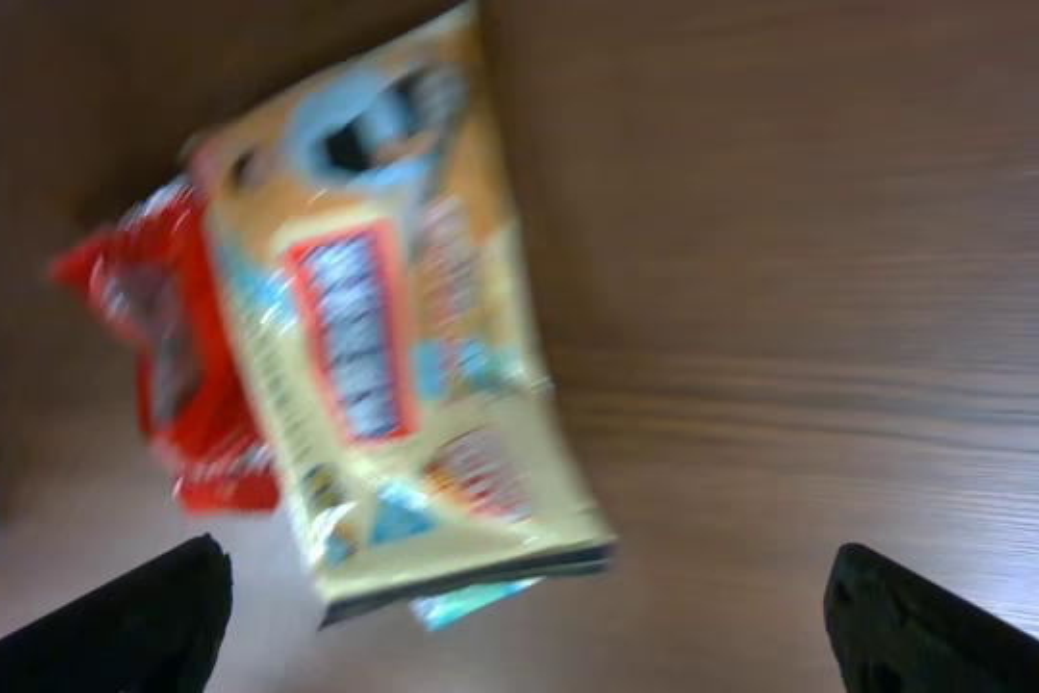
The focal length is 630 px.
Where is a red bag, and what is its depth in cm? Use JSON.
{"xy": [135, 270], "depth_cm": 27.9}
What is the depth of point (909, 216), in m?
0.206
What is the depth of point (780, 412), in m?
0.239
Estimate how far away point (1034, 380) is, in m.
0.207
